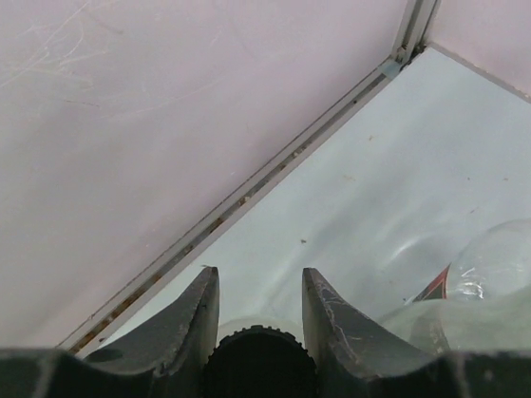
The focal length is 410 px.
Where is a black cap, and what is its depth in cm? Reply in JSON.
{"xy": [260, 388], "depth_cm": 9.7}
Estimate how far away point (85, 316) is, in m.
0.387
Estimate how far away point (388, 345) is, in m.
0.080
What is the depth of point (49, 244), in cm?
29.7
